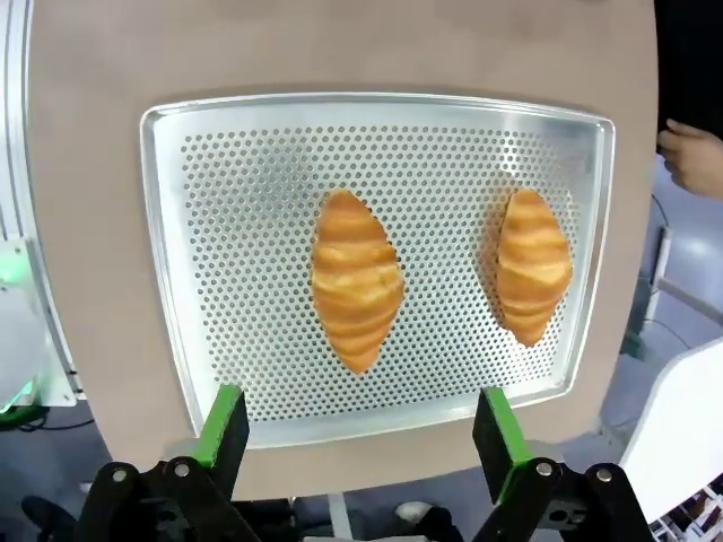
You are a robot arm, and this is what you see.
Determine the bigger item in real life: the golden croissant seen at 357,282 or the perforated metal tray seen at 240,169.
the perforated metal tray

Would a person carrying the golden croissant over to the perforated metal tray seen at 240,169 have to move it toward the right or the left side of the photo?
left

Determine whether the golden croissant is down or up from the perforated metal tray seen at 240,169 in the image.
down

